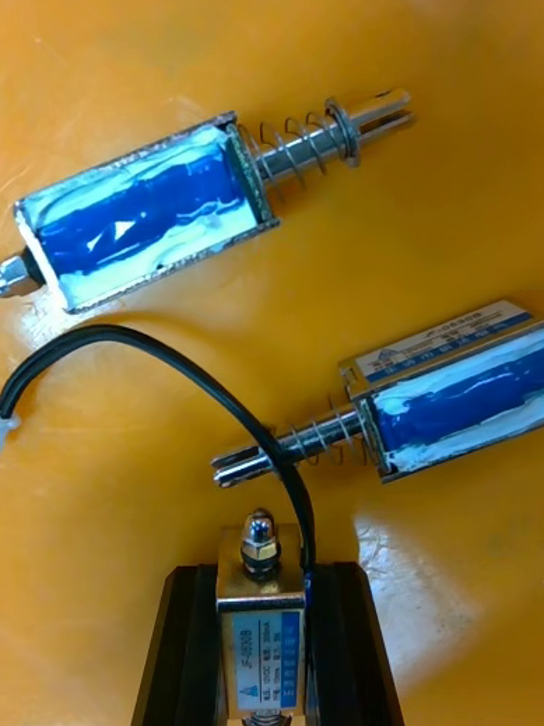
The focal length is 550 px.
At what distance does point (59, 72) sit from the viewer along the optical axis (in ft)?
0.249

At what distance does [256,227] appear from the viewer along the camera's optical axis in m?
0.069

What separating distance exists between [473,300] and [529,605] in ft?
0.207

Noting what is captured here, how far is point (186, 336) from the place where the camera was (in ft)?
0.291

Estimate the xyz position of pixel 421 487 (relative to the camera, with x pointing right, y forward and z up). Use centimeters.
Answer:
(2.7, 10.0, -2.2)

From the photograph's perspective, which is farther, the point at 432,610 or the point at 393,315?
the point at 432,610

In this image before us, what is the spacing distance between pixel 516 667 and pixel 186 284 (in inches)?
3.95

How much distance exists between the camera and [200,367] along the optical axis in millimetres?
91

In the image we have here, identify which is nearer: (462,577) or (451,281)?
(451,281)

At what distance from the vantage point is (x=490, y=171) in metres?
0.081

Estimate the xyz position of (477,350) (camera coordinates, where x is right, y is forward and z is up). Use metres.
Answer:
(0.029, 0.077, 0.002)

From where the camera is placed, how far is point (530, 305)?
0.289ft

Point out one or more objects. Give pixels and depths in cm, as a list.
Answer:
- yellow bin (478, 55): 7.6 cm

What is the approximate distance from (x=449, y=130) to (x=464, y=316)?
29mm

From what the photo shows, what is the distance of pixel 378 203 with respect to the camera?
8.3 cm

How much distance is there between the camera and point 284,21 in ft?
0.244

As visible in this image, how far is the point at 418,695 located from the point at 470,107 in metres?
0.112
